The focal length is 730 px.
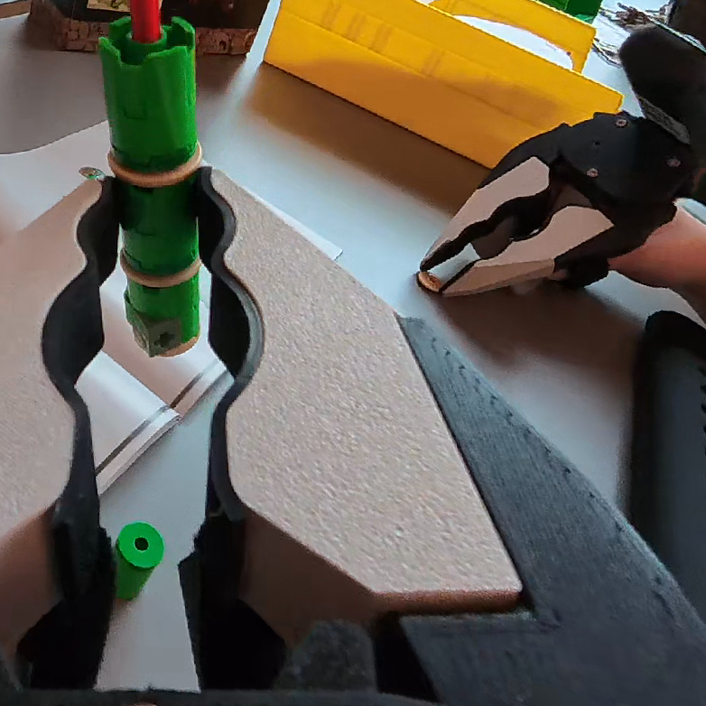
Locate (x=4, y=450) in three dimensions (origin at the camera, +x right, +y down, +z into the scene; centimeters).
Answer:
(-3.7, 1.1, 7.3)

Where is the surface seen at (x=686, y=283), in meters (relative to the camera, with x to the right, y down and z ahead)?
(0.207, -0.052, 0.546)

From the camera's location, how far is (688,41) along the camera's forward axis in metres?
0.411

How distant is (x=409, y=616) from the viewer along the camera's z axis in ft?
0.228

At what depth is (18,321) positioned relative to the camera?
0.287 ft

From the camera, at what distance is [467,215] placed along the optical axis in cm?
48.6

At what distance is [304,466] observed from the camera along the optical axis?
0.259 ft

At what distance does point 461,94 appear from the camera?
0.617 meters

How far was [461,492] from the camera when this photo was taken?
80 millimetres

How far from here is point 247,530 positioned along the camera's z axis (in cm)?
7.3

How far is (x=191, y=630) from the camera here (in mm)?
254
